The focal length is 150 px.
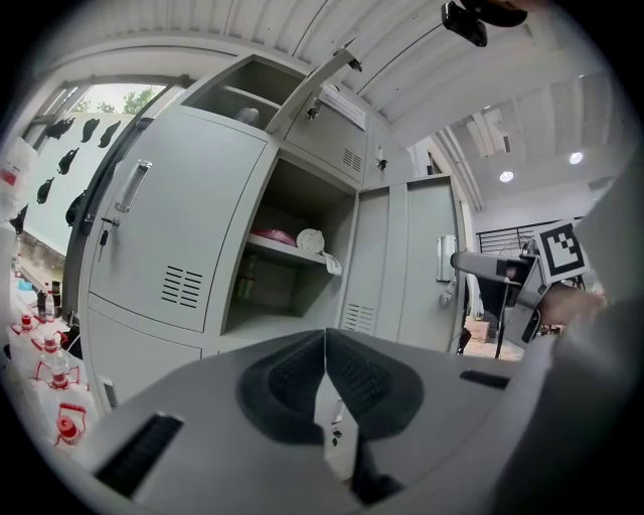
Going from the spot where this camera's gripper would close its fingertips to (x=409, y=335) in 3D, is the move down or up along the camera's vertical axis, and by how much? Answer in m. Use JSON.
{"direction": "down", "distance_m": 0.099}

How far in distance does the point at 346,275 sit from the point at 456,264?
237 mm

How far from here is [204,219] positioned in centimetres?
22.3

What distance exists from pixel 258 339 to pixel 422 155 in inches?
118.56

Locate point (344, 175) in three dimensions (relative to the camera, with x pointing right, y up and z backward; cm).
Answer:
(6.1, 23.1, -39.5)

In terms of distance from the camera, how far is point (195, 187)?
0.214 meters

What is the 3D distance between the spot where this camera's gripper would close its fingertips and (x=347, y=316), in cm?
25.9

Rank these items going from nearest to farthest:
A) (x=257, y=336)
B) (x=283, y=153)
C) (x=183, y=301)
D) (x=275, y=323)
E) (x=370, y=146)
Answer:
(x=183, y=301) → (x=257, y=336) → (x=283, y=153) → (x=275, y=323) → (x=370, y=146)

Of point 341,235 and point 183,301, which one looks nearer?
point 183,301

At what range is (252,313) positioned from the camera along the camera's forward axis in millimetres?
437

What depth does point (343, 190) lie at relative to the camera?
1.382 ft

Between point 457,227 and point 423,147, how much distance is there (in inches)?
119.19

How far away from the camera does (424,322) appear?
243mm

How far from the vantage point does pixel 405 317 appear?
0.885ft

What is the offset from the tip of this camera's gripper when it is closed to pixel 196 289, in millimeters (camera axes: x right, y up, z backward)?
(-219, 0, -100)

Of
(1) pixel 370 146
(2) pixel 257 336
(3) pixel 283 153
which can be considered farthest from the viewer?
(1) pixel 370 146

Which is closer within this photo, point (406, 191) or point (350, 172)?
point (406, 191)

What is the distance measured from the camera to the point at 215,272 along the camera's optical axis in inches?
9.01

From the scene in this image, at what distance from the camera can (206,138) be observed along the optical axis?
220 millimetres

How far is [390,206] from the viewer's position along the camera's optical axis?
0.343 m

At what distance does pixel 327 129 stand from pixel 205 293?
525mm

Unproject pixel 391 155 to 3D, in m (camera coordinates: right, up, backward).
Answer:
(0.299, 0.443, -0.552)

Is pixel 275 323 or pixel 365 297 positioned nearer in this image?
pixel 365 297

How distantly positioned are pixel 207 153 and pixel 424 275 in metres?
0.495

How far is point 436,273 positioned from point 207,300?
41.8 centimetres

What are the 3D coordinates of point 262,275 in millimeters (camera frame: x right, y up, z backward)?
(-258, -75, -619)

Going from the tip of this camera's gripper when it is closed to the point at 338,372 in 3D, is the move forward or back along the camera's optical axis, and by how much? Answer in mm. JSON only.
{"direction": "back", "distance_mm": 21}
